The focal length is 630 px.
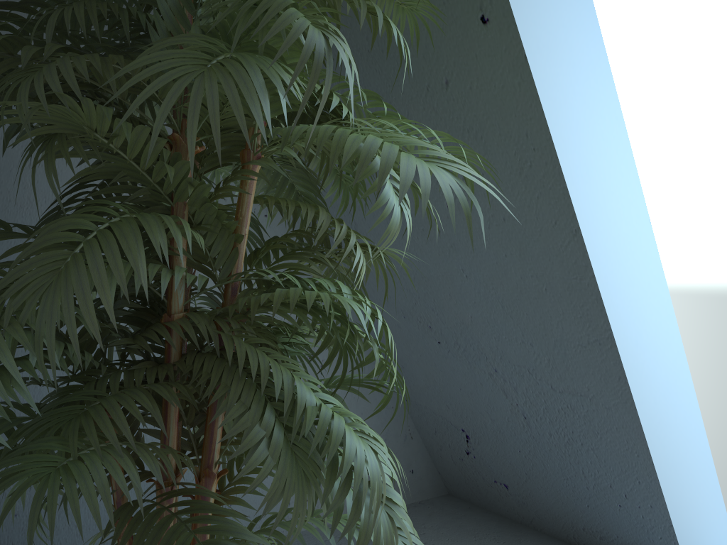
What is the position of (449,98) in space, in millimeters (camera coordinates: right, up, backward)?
(221, 449, -1629)

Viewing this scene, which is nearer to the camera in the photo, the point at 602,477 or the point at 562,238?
the point at 562,238

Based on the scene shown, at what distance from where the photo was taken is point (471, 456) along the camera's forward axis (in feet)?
8.65

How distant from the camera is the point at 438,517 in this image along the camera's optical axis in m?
2.68

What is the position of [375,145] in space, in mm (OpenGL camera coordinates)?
(13, 138, -682)

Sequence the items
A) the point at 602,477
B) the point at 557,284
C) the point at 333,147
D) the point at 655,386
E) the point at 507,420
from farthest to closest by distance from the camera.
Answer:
the point at 507,420 → the point at 602,477 → the point at 655,386 → the point at 557,284 → the point at 333,147

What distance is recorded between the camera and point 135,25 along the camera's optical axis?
0.99 meters

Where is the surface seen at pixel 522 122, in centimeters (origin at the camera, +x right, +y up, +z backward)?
(38, 36, -152)

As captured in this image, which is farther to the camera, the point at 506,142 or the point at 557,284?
the point at 557,284

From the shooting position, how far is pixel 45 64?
0.71 m

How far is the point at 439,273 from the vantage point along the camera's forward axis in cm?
207

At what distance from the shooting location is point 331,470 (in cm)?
81

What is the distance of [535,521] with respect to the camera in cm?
258

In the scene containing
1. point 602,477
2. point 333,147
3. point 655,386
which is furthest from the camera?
point 602,477

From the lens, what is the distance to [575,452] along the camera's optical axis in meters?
2.13

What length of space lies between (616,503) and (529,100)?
144 centimetres

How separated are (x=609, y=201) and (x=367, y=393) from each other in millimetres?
1349

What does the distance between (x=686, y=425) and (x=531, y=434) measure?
0.50 m

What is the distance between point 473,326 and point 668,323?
1.94ft

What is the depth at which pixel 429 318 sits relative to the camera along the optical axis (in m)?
2.26

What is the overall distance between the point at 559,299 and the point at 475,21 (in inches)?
31.0

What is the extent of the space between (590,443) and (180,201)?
1.66m

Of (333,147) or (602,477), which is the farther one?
(602,477)
